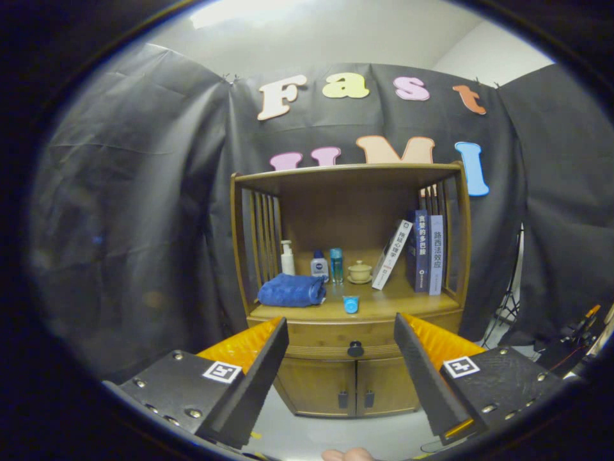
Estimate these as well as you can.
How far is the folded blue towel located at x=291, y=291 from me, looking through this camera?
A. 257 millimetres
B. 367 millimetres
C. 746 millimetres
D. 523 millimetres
D
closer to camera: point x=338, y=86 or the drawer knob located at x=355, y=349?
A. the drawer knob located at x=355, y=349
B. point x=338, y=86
A
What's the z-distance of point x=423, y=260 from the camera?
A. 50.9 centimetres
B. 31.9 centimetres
A
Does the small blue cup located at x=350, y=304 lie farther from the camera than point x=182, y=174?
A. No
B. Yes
A
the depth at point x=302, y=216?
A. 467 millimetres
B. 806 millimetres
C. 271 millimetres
B
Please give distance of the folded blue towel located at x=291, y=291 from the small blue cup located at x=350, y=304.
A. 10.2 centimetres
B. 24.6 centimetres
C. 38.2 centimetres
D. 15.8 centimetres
D
